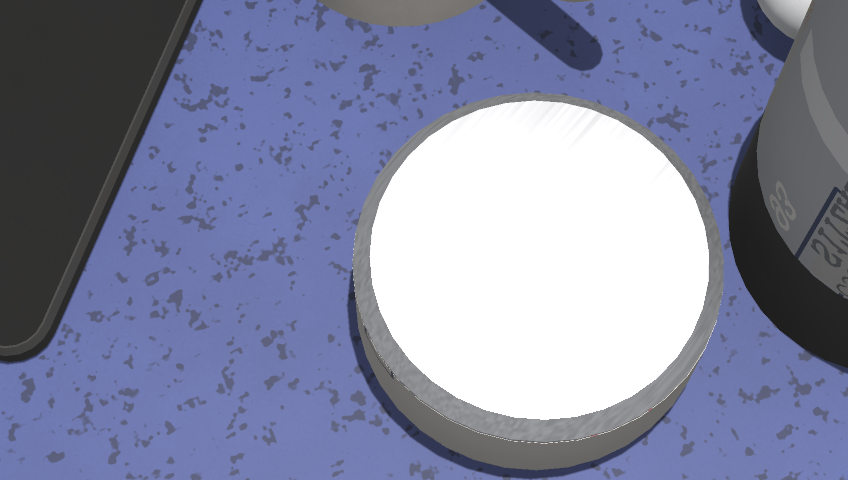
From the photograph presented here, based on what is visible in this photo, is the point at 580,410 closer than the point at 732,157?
Yes

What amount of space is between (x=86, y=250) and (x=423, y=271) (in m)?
0.089

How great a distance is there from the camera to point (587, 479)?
0.422 meters

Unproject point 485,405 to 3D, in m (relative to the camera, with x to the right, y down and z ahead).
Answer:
(0.014, 0.036, 0.392)

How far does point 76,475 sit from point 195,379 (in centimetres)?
3.6

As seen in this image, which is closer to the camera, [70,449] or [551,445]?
[551,445]

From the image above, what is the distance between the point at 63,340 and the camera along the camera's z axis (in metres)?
0.433

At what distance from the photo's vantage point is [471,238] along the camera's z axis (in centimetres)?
40.6

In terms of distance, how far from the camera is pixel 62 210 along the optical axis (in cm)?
43.6

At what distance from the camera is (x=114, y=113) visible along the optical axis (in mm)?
446

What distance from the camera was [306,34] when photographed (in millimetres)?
463

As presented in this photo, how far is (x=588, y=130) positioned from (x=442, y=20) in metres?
0.067

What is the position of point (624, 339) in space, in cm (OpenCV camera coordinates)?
(4.5, 2.2, 39.7)

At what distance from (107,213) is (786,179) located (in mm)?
168

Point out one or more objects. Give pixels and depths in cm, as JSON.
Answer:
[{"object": "can", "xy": [536, 279], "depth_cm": 40.2}]

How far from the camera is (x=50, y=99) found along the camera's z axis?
0.447m

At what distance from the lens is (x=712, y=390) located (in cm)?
43.0

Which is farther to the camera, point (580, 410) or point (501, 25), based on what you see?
point (501, 25)
